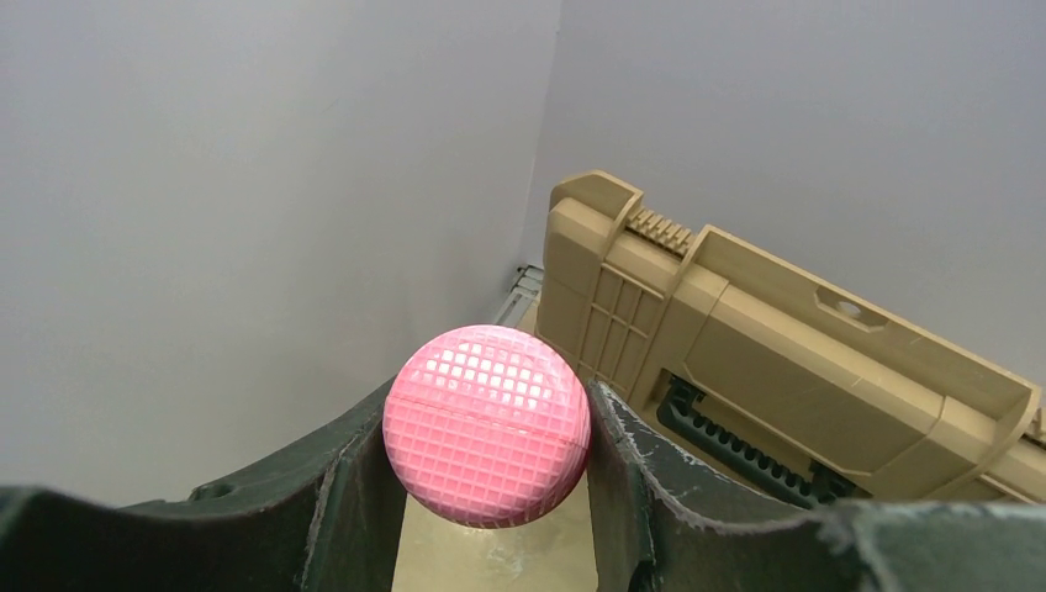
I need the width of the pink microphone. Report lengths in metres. approximately 0.042 meters
